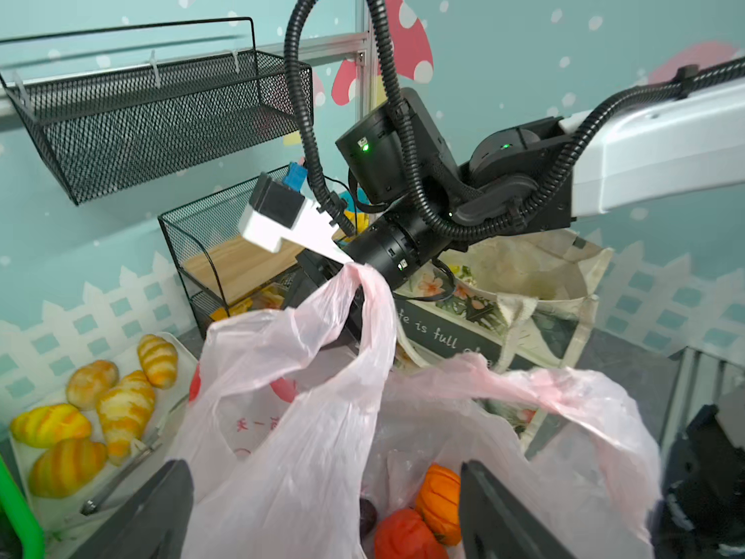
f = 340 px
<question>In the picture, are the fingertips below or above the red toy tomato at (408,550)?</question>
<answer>Above.</answer>
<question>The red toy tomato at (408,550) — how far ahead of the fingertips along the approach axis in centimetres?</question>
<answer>12.7cm.</answer>
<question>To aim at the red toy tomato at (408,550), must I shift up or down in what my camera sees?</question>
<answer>Down.</answer>
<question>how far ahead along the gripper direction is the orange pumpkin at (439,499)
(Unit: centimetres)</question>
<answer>16.4cm.</answer>
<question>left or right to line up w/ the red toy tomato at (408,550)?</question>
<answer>Right.</answer>
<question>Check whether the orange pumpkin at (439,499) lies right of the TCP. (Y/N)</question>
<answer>Y.</answer>
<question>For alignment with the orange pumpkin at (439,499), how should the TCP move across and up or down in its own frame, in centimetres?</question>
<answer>Right: 12.8cm, down: 26.1cm.</answer>
